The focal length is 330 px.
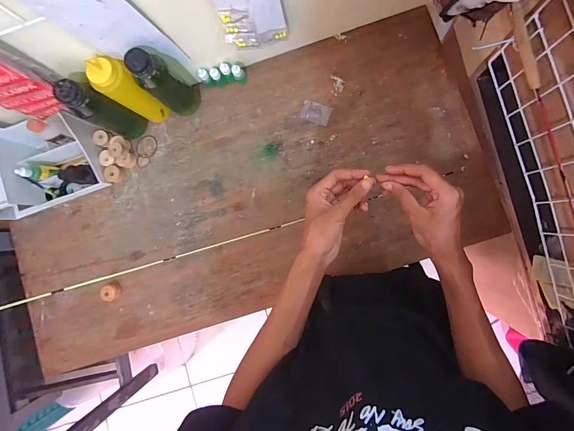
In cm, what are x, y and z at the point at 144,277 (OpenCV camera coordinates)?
(-28.7, 12.3, 70.9)

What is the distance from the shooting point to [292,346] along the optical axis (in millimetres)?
440

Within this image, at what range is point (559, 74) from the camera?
0.465 metres

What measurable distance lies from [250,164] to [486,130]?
1.769 ft

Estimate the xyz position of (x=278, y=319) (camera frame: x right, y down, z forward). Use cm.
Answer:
(-0.9, 13.2, 43.7)

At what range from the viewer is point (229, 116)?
700 millimetres

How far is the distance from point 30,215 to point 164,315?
0.367m

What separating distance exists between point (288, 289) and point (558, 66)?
51.6cm

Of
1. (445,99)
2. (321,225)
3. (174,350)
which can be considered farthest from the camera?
(174,350)

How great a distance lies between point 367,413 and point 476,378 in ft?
0.603

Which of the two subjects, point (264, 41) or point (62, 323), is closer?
point (264, 41)

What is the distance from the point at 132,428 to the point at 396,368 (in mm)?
1507

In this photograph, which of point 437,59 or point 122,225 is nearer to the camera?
point 437,59

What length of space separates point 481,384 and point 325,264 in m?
0.220

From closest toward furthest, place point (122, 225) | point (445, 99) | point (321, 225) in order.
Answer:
point (321, 225)
point (445, 99)
point (122, 225)

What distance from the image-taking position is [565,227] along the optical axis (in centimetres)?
54.3

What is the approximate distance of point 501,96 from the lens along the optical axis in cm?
61.0

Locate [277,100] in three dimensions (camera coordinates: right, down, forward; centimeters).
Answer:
(-1.9, -24.2, 68.7)

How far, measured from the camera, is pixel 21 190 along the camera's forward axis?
2.269ft

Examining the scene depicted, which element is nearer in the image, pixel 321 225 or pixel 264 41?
pixel 321 225

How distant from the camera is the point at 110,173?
28.05 inches

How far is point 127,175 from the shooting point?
724 mm

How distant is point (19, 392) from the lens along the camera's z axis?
114.9 cm
